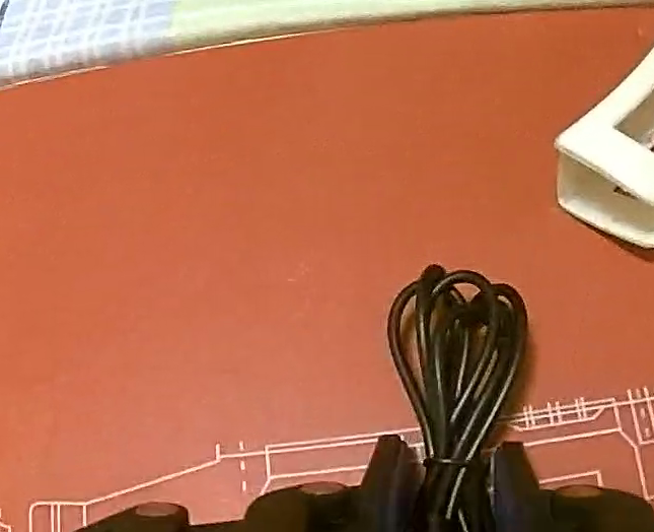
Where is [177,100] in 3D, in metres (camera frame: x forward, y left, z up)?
(0.232, 0.048, 0.052)

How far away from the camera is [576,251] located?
19.2cm

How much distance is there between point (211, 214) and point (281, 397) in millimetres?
58

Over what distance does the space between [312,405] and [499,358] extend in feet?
0.16

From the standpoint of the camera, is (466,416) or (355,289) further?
(355,289)

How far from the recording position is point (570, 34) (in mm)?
225

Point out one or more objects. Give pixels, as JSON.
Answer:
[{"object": "black cable", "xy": [460, 360]}]

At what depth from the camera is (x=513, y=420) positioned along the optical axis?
0.569ft

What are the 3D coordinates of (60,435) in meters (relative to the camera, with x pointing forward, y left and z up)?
(0.188, 0.071, -0.043)

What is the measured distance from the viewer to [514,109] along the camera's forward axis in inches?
8.45

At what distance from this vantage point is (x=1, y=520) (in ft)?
0.59

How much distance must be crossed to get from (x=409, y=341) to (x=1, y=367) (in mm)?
114

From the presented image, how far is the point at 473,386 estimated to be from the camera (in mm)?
157

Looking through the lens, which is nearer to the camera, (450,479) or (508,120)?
(450,479)

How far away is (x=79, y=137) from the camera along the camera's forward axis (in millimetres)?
231

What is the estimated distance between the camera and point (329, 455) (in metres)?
0.18

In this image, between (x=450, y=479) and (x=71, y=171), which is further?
(x=71, y=171)

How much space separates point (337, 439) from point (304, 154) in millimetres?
83
